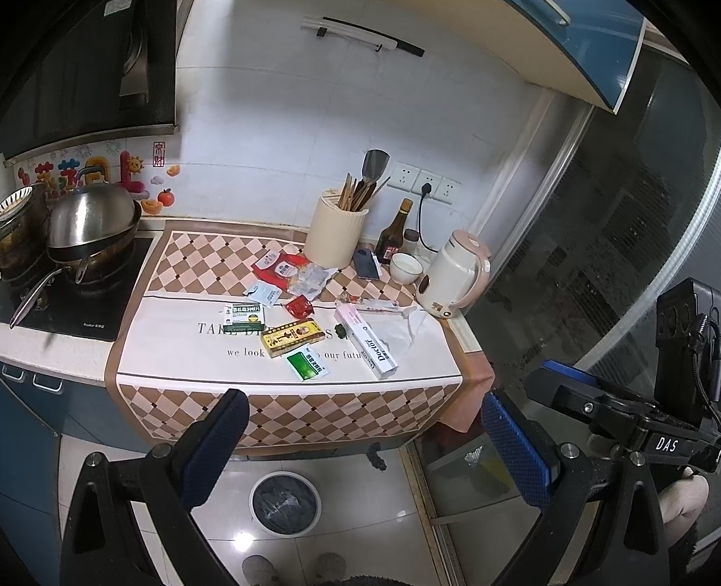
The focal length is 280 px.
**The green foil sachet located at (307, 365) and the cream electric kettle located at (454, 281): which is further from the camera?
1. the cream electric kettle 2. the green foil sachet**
1

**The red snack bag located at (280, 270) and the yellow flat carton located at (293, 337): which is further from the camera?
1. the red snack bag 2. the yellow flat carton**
1

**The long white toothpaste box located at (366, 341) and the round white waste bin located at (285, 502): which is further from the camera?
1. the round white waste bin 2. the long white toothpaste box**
1

